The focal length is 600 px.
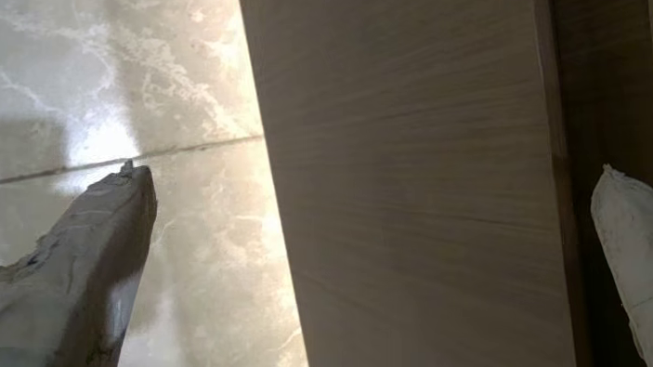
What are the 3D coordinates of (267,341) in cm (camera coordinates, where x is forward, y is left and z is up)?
(60.8, 6.1, -16.2)

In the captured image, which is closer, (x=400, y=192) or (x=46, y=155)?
(x=400, y=192)

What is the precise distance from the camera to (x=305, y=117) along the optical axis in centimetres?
29.1

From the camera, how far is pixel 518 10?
0.147 metres

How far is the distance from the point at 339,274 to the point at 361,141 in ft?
0.298

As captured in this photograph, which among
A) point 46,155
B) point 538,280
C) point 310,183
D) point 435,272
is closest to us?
point 538,280

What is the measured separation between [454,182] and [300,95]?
0.436 feet

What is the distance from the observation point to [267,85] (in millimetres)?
352

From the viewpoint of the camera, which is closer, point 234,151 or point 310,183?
point 310,183

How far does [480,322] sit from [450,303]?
15 mm

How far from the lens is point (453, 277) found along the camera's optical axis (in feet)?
0.621

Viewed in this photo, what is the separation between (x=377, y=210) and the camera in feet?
0.769

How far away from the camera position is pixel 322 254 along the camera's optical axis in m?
0.319

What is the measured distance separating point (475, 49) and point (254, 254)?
1.524 feet

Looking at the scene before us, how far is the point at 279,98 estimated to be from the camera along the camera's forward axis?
329mm

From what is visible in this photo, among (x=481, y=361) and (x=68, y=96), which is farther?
(x=68, y=96)

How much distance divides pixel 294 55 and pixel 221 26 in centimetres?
31.9

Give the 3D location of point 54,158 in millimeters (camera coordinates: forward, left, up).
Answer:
(534, 242, 22)

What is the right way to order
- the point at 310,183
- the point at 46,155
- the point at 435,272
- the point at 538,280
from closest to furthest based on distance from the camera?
the point at 538,280
the point at 435,272
the point at 310,183
the point at 46,155

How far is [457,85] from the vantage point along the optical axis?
17.3 cm

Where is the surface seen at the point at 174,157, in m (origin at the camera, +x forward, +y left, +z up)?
(0.572, 0.145, 0.024)

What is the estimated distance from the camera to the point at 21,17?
52.4cm

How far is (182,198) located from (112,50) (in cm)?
14.7
